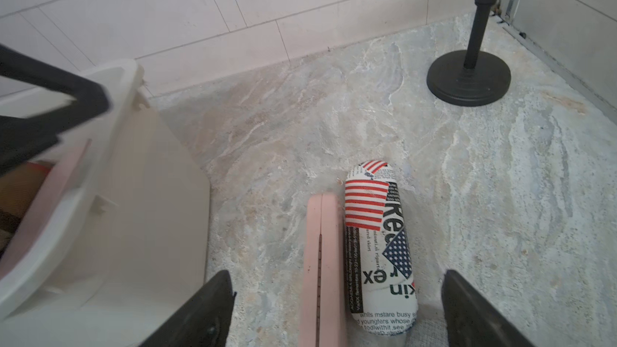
approach-axis distance from the gripper tips to the flag-print case at [376, 241]: 108 millimeters.
the pink case at [321, 268] left-right relation to gripper: Left.
forward fingertip travel left to the pink case at [321, 268]: 72 millimeters.
required lateral move for the flag-print case at [376, 241]: Right.
